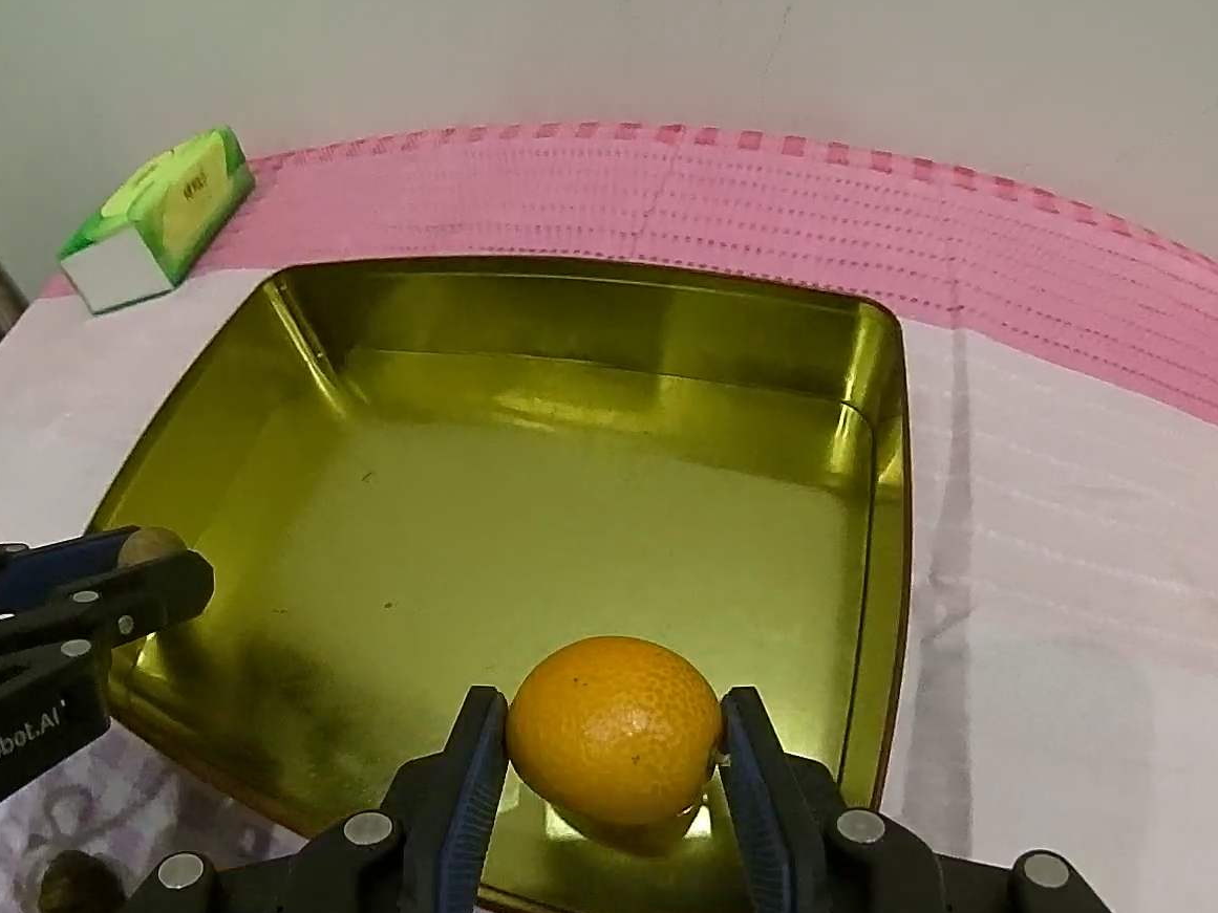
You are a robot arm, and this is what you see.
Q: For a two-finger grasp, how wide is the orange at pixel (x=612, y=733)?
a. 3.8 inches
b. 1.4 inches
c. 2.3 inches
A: b. 1.4 inches
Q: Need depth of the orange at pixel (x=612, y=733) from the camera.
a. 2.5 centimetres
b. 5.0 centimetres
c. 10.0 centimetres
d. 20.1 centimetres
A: c. 10.0 centimetres
